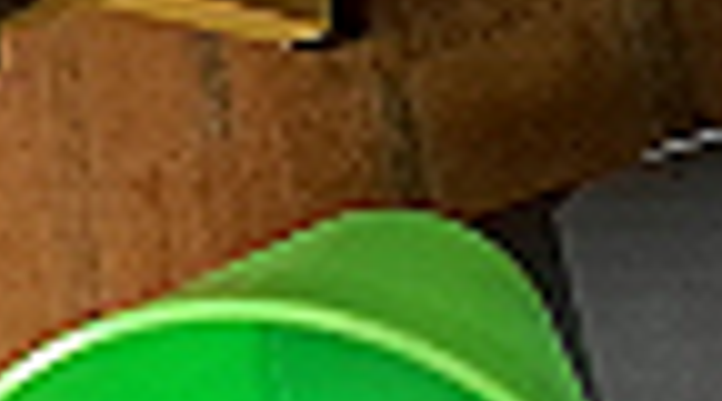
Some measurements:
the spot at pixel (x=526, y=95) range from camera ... 92.0 centimeters
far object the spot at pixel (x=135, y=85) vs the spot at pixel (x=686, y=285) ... the spot at pixel (x=135, y=85)
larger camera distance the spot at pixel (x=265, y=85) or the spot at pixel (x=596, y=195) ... the spot at pixel (x=265, y=85)
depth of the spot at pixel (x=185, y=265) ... 126.1 centimeters
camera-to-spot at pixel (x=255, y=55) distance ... 118.4 centimeters
